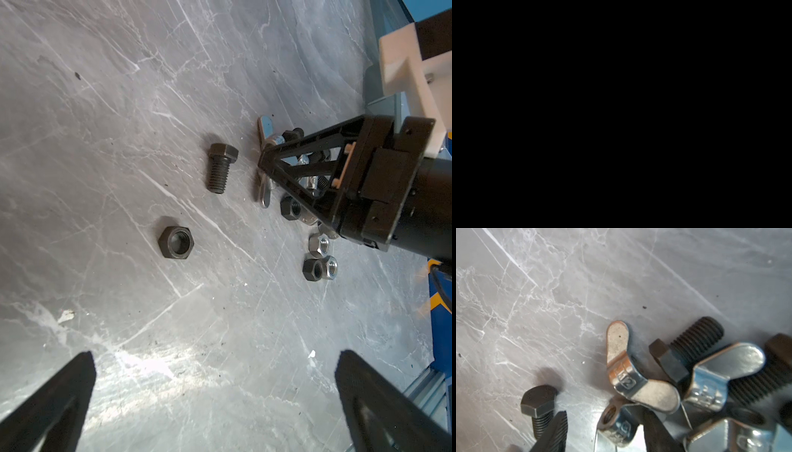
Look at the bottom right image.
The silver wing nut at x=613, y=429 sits 0.7 cm from the gripper's fingertips.
